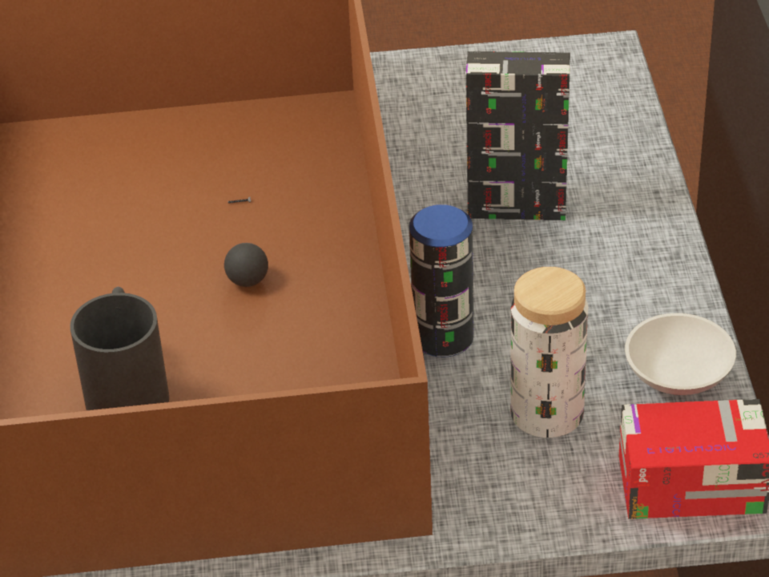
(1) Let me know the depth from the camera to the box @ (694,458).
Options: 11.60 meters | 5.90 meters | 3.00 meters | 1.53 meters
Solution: 1.53 meters
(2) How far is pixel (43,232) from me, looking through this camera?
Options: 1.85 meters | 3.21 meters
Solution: 1.85 meters
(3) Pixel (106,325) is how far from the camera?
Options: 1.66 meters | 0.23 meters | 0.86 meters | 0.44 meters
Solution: 1.66 meters
